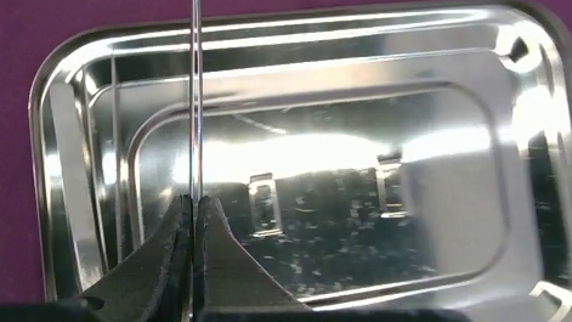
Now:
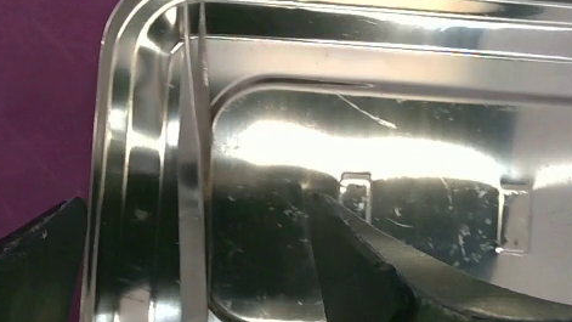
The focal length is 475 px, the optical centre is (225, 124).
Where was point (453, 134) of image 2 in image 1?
[333, 129]
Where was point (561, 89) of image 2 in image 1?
[409, 79]
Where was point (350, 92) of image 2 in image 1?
[244, 110]
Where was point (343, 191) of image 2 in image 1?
[252, 192]
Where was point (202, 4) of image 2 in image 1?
[112, 58]
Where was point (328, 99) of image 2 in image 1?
[227, 118]
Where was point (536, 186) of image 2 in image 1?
[404, 158]
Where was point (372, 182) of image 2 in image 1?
[275, 181]
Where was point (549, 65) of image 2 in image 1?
[396, 62]
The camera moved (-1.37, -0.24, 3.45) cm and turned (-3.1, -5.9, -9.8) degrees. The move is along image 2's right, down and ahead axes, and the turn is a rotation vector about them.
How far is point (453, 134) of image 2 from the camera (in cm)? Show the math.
Match in image 1: (333, 129)
Lens distortion: small
Corrected for the turn = (333, 129) rotated by (3.1, 5.9, 9.8) degrees = (385, 126)
Parallax in x = 385 - 453 = -68 px
Pixels from centre = 385 - 225 = 160 px
Depth = (focal length * move right - pixels from centre * move ahead) / parallax = (475 * (-1.37) - 160 * 3.45) / (-68) = (-650.75 - 552) / (-68) = -1202.75 / (-68) = 17.7 cm
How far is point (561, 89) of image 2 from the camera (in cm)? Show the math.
Match in image 1: (409, 79)
Lens distortion: small
Corrected for the turn = (409, 79) rotated by (3.1, 5.9, 9.8) degrees = (476, 88)
Parallax in x = 476 - 561 = -85 px
Pixels from centre = 476 - 225 = 251 px
Depth = (focal length * move right - pixels from centre * move ahead) / parallax = (475 * (-1.37) - 251 * 3.45) / (-85) = (-650.75 - 865.95) / (-85) = -1516.7 / (-85) = 17.8 cm
